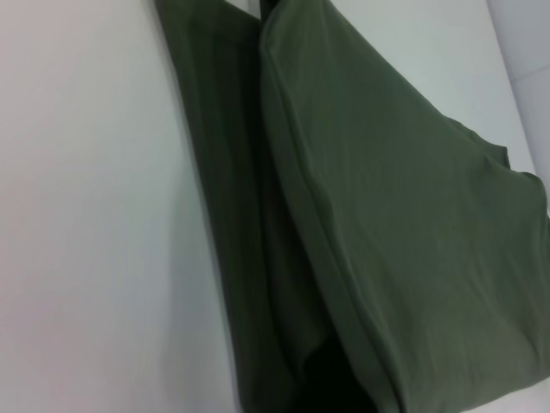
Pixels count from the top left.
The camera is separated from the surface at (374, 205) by 28.5 cm.
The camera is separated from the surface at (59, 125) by 15.4 cm.
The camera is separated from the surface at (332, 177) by 25.2 cm.
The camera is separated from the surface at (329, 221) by 19.1 cm.
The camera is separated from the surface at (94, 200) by 15.5 cm.
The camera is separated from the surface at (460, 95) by 58.3 cm.
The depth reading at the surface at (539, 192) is 55.9 cm.
